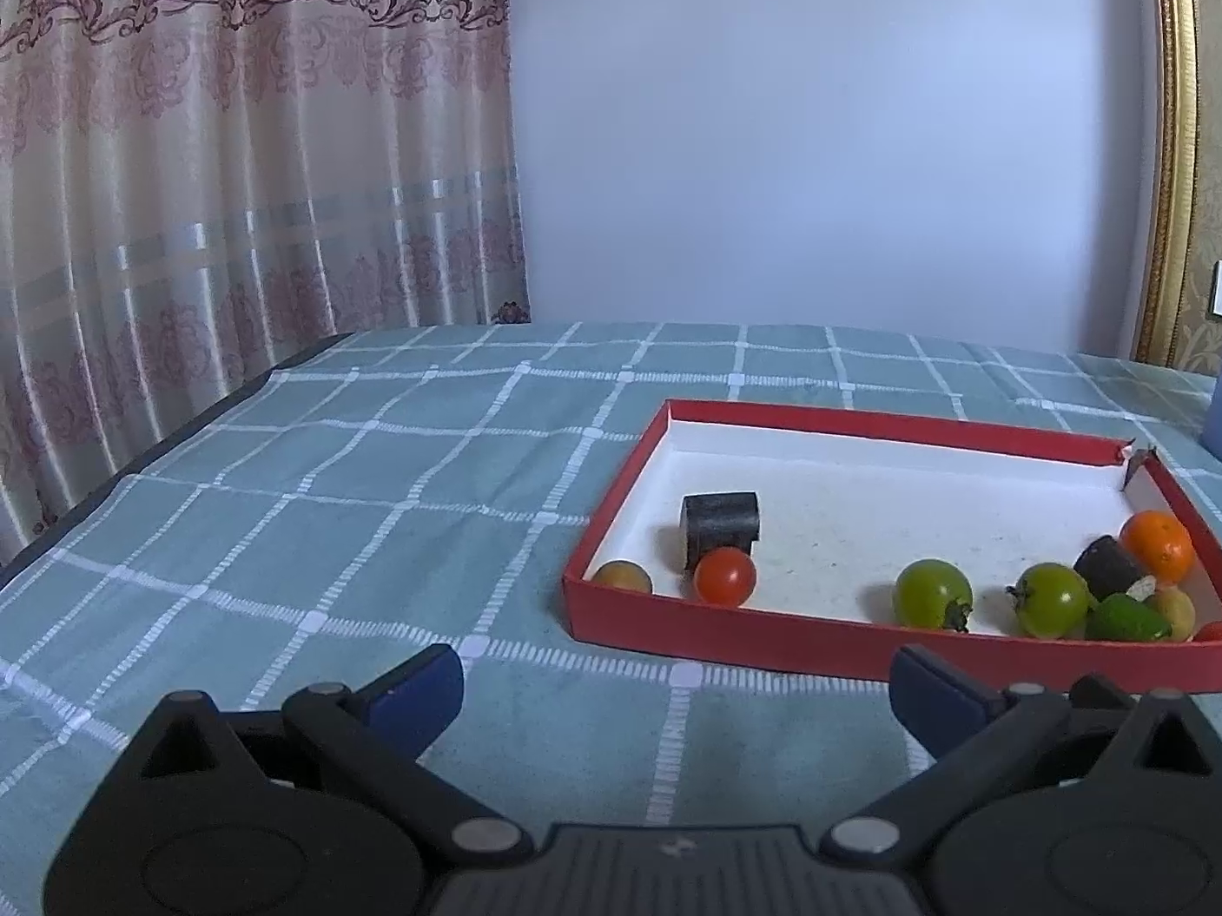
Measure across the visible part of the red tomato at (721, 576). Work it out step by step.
True size ≈ 2.7 cm
Edge pixels: (692, 573), (756, 581)
Size in the image = √((756 - 692)² + (581 - 573)²) = 64 px
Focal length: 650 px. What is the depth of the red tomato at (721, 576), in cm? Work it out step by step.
Distance = focal length × true size / size in the image = 650 × 2.7 / 64 = 27.4 cm
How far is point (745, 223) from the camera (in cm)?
110.3
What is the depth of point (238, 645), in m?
0.249
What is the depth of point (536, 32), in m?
1.044
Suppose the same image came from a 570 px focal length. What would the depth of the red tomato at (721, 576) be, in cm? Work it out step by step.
Distance = focal length × true size / size in the image = 570 × 2.7 / 64 = 24.0 cm
